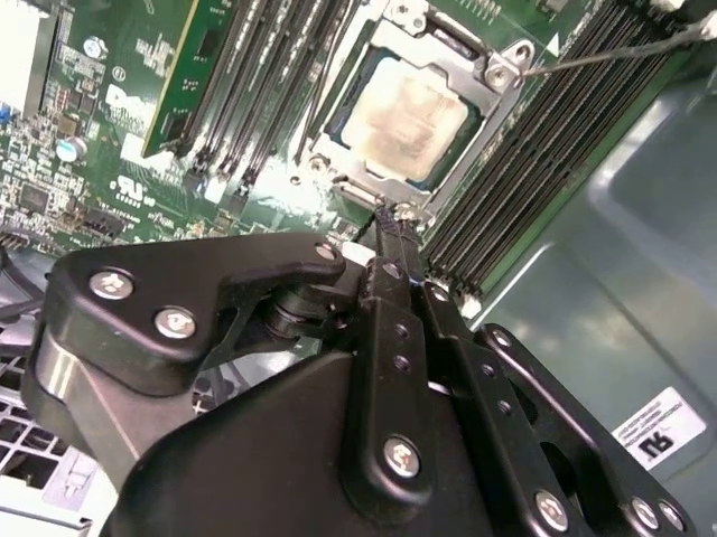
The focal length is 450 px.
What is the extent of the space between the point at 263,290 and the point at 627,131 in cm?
18.5

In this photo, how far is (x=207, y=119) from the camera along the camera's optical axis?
185 mm

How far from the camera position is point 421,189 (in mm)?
204

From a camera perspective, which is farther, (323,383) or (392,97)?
(392,97)

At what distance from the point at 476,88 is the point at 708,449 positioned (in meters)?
0.144

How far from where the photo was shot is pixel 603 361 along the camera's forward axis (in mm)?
162

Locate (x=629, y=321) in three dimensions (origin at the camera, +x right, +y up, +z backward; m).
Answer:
(0.099, -0.020, -0.160)

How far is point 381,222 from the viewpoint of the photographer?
15.9cm

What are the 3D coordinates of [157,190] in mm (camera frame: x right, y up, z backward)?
(-92, 35, -204)

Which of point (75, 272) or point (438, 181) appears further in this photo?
point (438, 181)

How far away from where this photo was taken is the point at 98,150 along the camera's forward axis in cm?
19.3

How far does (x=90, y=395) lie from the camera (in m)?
0.065

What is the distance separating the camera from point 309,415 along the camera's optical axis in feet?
0.231

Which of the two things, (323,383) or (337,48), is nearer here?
(323,383)

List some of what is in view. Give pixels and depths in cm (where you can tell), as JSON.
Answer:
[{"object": "thin metal lever rod", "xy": [634, 53]}, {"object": "cpu cover", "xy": [340, 109], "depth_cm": 18.4}]

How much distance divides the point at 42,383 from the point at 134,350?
0.023 metres

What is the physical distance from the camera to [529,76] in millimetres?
182

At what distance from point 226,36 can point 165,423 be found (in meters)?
0.152
